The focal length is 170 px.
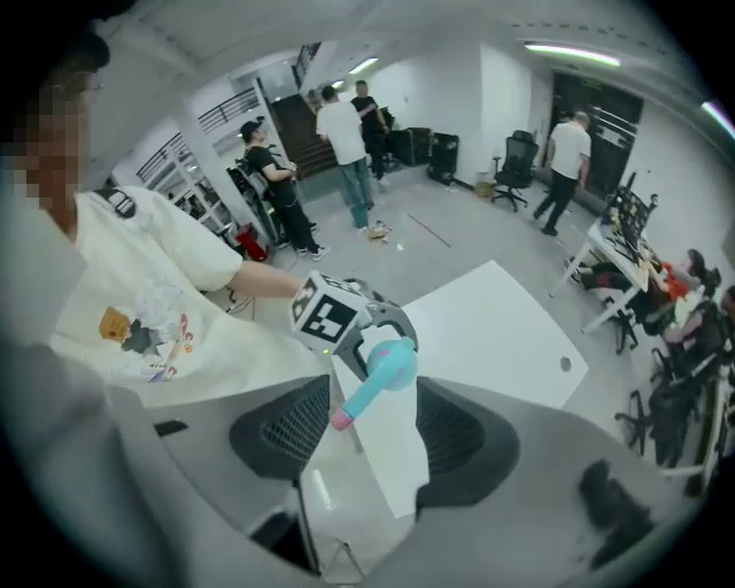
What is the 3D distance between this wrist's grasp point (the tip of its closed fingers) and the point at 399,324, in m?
0.162

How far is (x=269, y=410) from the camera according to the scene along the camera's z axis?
6.0cm

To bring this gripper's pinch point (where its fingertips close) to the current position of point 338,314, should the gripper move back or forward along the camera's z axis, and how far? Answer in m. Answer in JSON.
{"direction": "forward", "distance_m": 0.084}

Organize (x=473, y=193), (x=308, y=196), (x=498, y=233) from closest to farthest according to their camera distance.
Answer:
(x=498, y=233) < (x=473, y=193) < (x=308, y=196)

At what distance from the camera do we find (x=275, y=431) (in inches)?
2.19

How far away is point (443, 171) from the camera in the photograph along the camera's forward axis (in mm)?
2921

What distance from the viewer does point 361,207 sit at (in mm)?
2330

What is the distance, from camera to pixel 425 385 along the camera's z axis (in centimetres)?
9.5

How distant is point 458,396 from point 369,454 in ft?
1.727

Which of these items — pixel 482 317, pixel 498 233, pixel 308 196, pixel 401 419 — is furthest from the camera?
pixel 308 196

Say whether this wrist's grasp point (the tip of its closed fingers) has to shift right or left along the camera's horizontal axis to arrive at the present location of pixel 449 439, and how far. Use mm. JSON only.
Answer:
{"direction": "right", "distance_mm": 46}

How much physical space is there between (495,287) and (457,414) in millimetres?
744

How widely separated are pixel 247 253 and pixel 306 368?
8.338 feet

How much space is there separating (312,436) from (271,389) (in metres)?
0.040

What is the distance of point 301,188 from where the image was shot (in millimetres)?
3671

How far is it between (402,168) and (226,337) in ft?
13.839

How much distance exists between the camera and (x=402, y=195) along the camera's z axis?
9.581 ft

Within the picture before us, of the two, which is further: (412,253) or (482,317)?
(412,253)

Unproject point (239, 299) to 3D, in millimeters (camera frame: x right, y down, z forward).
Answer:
(-1781, 51, 2010)

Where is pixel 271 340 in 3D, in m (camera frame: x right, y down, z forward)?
(-0.248, 0.112, 0.388)

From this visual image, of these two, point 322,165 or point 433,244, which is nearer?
point 433,244

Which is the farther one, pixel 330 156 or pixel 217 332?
pixel 330 156

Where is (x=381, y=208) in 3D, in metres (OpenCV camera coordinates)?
(0.175, -1.466, 2.737)

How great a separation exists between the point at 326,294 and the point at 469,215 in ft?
9.463

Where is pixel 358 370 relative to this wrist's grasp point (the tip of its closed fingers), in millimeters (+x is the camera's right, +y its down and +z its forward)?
(-13, 67, 157)

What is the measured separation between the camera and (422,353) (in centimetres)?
55.0

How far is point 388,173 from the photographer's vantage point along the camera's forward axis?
10.448 feet
